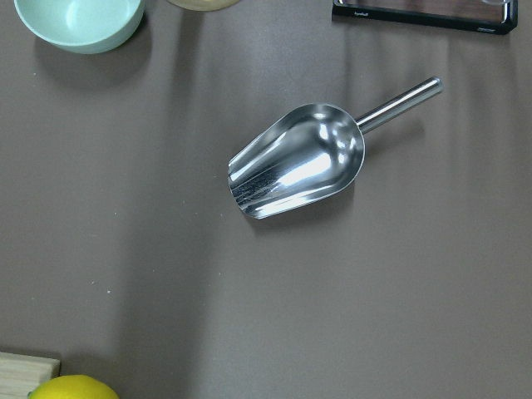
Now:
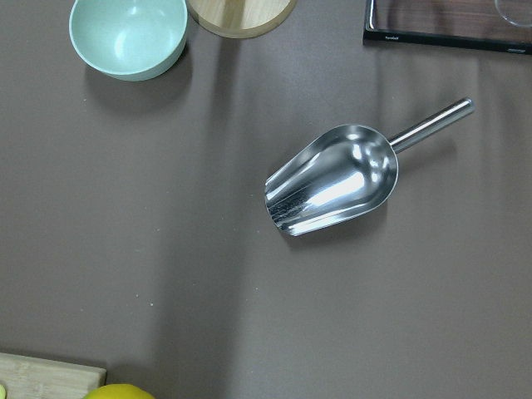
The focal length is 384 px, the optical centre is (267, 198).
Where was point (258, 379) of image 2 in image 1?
[222, 366]
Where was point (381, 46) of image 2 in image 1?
[350, 23]
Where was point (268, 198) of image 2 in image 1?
[232, 179]
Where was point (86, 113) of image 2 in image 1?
[36, 88]
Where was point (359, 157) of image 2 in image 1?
[326, 137]
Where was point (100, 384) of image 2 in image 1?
[53, 376]
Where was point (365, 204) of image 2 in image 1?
[331, 186]
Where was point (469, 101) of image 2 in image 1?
[437, 80]
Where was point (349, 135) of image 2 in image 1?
[316, 115]
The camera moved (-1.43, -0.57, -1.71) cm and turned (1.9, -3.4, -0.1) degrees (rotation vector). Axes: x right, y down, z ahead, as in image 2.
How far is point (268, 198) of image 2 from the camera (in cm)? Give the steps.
Same point in image 1: (232, 179)
Lens distortion: small
With the camera's turn undone = (232, 179) rotated by (-1.9, 3.4, 0.1) degrees = (255, 192)
Disparity in x = 255 − 268 = -13 px
Pixels from centre = 255 − 267 = -12 px
Depth = (focal length × move right − pixels from centre × move ahead) ÷ disparity = (384 × (-1.43) − (-12) × (-1.71)) ÷ (-13) = (-549.12 − 20.52) ÷ (-13) = -569.64 ÷ (-13) = 43.8 cm
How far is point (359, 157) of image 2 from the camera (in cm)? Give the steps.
Same point in image 1: (326, 137)
Lens distortion: small
With the camera's turn undone = (326, 137) rotated by (-1.9, 3.4, 0.1) degrees = (349, 150)
Disparity in x = 349 − 359 = -10 px
Pixels from centre = 349 − 267 = 82 px
Depth = (focal length × move right − pixels from centre × move ahead) ÷ disparity = (384 × (-1.43) − 82 × (-1.71)) ÷ (-10) = (-549.12 − (-140.22)) ÷ (-10) = -408.9 ÷ (-10) = 40.9 cm
